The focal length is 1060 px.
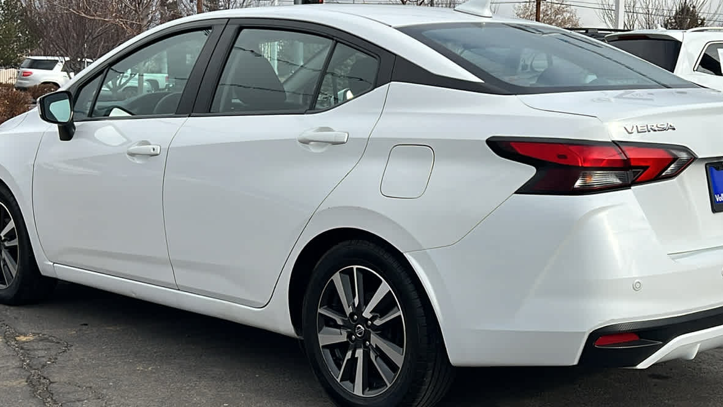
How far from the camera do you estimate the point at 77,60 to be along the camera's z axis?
31.9m

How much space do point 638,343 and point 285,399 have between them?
1565 mm

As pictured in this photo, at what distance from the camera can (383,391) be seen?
156 inches

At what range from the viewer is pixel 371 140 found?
394 centimetres

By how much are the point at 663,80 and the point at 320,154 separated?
4.84 feet

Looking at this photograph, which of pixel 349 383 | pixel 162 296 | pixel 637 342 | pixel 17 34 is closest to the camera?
pixel 637 342

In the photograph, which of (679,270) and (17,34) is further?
(17,34)

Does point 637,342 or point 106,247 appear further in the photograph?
point 106,247

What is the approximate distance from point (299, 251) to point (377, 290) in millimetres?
414

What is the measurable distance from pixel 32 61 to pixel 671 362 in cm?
3728

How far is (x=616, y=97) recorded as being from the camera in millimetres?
3783

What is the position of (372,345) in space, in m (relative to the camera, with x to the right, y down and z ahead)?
(0.04, 0.53, 3.98)

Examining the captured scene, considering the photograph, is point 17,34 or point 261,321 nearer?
point 261,321

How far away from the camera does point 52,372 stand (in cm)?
475

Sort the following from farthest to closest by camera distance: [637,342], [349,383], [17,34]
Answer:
1. [17,34]
2. [349,383]
3. [637,342]

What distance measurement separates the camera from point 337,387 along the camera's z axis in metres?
4.11

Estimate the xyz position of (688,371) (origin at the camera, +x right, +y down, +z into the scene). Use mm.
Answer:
(1473, 758, 4764)

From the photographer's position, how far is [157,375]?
472 centimetres

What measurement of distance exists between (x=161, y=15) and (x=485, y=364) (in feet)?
59.6

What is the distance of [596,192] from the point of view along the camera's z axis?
3422 millimetres

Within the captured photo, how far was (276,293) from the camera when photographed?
4.29 meters

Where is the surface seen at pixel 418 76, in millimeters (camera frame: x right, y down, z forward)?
(214, -474, 3970)

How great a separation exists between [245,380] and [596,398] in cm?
150
